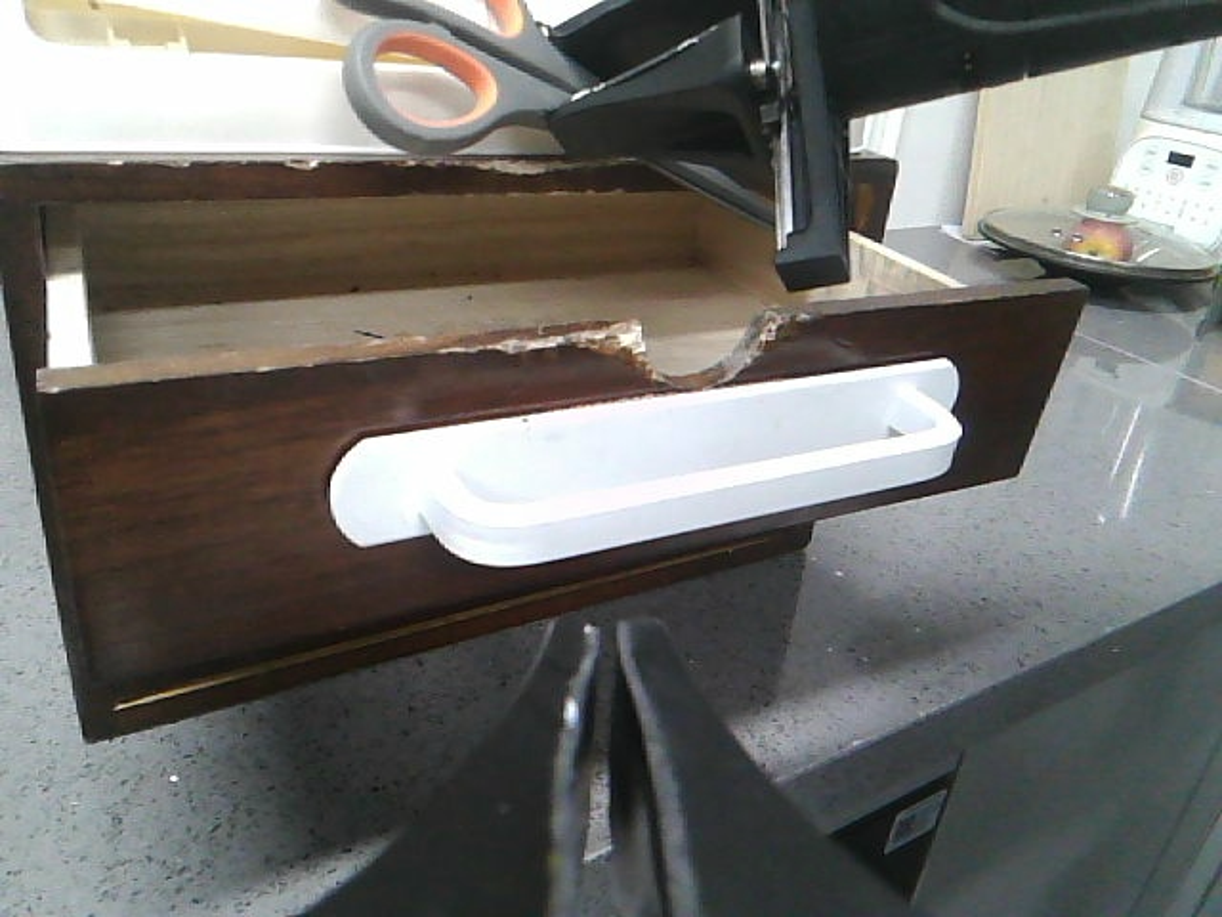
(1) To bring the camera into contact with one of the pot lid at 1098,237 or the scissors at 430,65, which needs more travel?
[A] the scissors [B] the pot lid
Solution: B
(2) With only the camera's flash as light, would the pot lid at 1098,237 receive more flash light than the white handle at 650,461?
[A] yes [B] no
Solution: B
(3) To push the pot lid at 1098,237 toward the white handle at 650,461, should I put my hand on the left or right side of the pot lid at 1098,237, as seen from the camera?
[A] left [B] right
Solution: B
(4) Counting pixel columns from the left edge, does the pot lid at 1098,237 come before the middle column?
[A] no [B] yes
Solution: A
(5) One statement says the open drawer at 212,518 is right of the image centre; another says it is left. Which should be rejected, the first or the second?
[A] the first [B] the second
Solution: A
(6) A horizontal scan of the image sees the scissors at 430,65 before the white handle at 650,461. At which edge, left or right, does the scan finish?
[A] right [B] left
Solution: A
